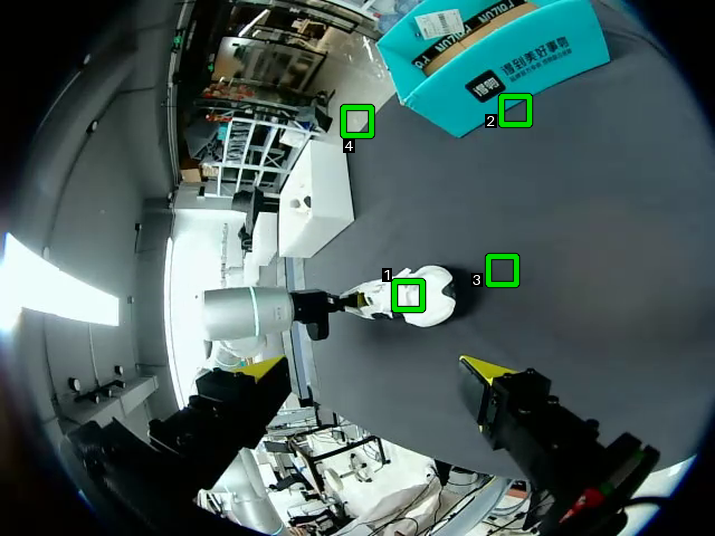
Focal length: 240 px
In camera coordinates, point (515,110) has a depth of 28.3 cm.
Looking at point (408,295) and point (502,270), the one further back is point (408,295).
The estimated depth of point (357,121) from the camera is 221.8 cm.
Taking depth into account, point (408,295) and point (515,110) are 39.4 cm apart.
